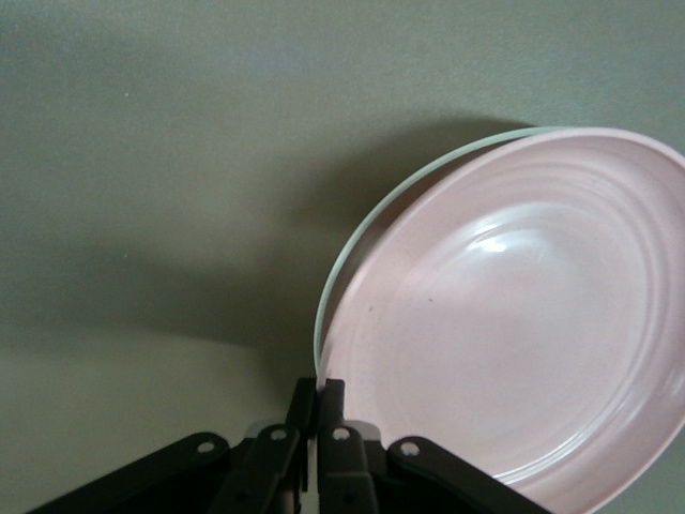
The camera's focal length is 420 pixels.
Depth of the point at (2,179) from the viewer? 169mm
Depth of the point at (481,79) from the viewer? 178mm
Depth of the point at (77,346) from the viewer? 201mm
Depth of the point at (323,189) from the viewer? 187mm
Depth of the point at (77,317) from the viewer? 195mm
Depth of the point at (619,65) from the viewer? 183mm
